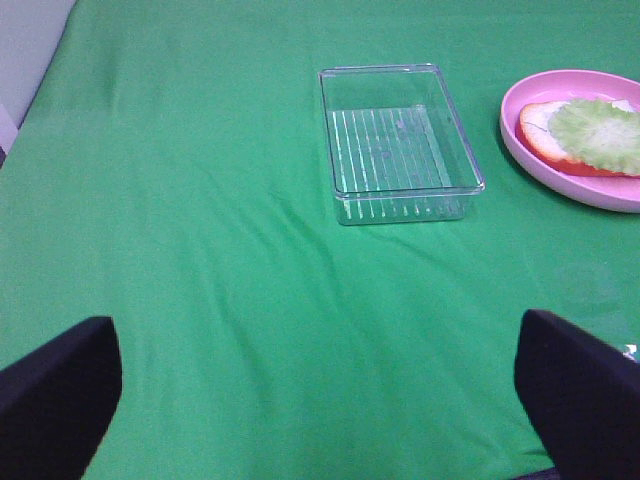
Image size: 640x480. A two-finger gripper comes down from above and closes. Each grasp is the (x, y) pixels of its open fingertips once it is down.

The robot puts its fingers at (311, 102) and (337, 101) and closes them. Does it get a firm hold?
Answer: No

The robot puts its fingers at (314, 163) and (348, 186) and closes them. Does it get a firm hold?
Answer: No

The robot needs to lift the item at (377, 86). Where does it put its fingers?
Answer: [[307, 151], [348, 150]]

